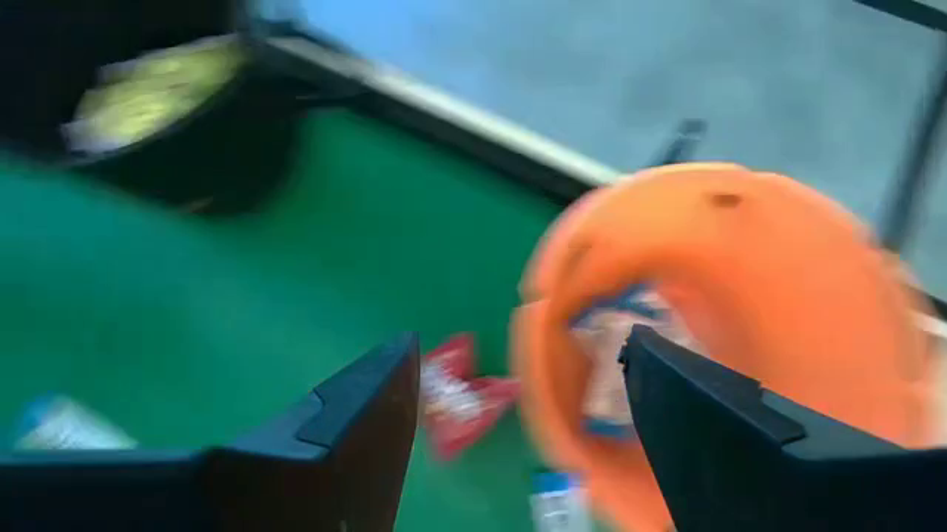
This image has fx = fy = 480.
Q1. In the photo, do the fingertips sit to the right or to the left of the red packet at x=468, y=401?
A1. right

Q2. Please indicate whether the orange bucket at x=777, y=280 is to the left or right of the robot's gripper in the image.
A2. right

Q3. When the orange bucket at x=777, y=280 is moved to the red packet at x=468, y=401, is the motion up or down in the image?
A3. down

